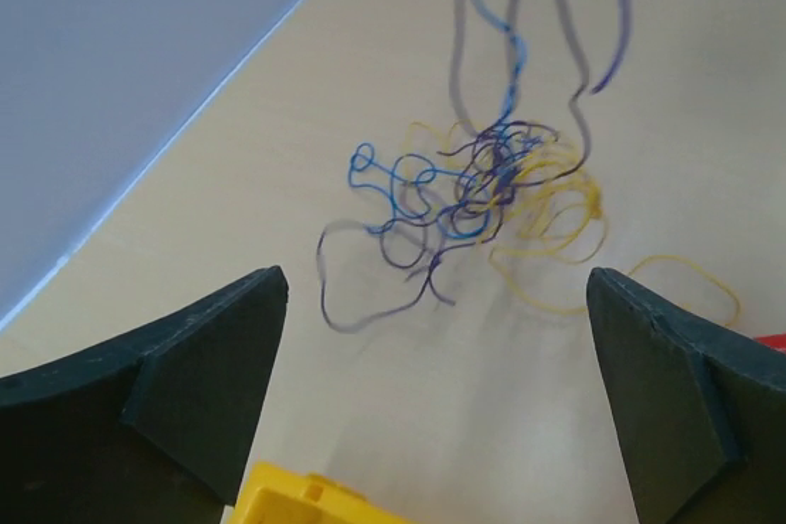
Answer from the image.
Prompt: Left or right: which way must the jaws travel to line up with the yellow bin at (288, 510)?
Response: left

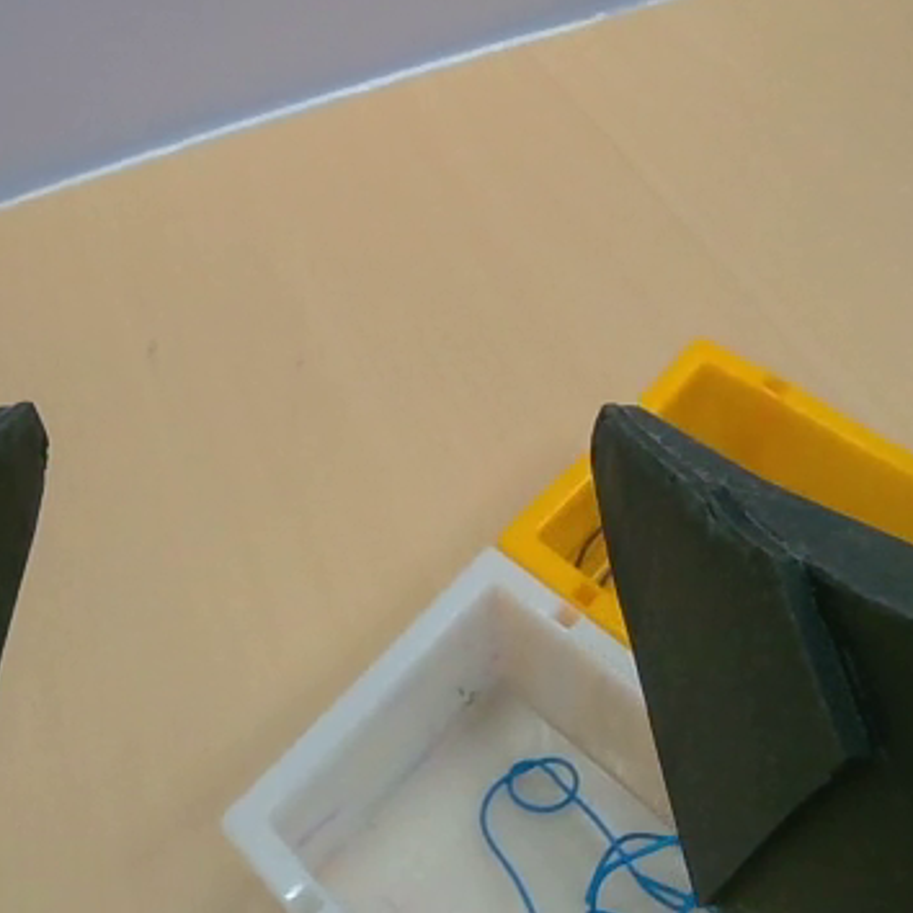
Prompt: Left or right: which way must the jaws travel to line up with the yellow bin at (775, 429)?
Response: right

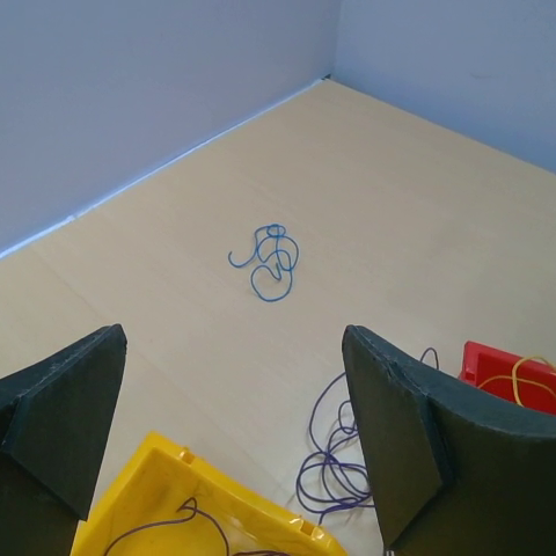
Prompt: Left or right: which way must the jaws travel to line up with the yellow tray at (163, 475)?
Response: left

